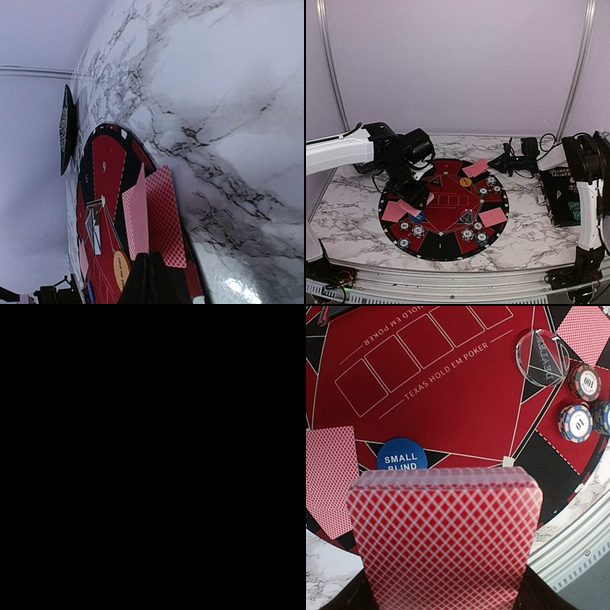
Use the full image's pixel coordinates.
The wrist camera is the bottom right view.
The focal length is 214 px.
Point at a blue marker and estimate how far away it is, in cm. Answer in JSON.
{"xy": [401, 455], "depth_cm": 19.9}
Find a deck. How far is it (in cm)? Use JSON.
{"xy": [446, 541], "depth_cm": 6.6}
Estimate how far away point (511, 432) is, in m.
0.205
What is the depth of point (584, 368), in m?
0.176
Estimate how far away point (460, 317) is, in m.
0.172
